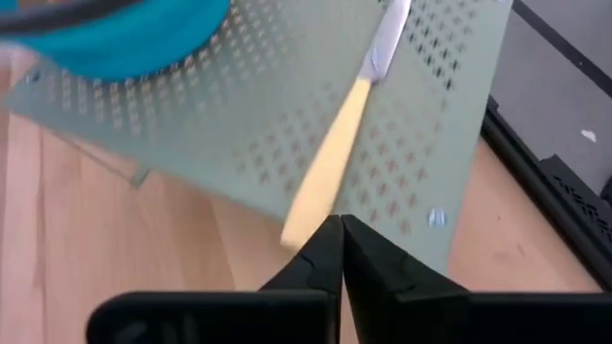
Between the spot at pixel (x=443, y=202) and the spot at pixel (x=369, y=264), the one lying at greater depth is the spot at pixel (x=443, y=202).
The straight-line distance between the spot at pixel (x=433, y=156) and the knife near (x=336, y=143) is five centimetres.
The camera depth at the knife near (x=336, y=143) is eighteen centimetres.
The nearer to the camera, of the spot at pixel (x=433, y=156) and the spot at pixel (x=155, y=254), is the spot at pixel (x=433, y=156).
Straight-line distance, the spot at pixel (x=291, y=97) to the spot at pixel (x=443, y=202): eleven centimetres.
The range from the camera to the spot at pixel (x=72, y=35) is sixteen centimetres.
In the comparison between the spot at pixel (x=66, y=239) and the spot at pixel (x=291, y=97), the closer to the camera is the spot at pixel (x=291, y=97).
